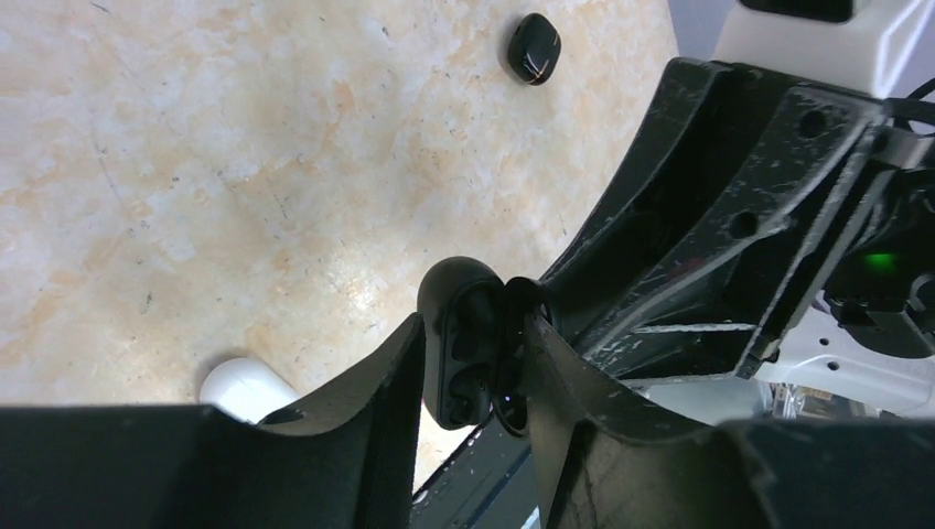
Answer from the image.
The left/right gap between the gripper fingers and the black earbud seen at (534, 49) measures 5 cm right.
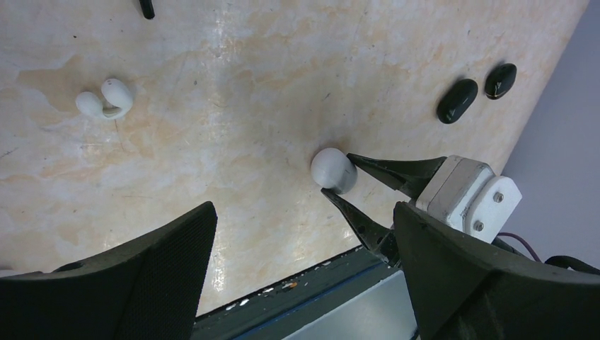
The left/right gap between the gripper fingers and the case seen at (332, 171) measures 3 cm right.
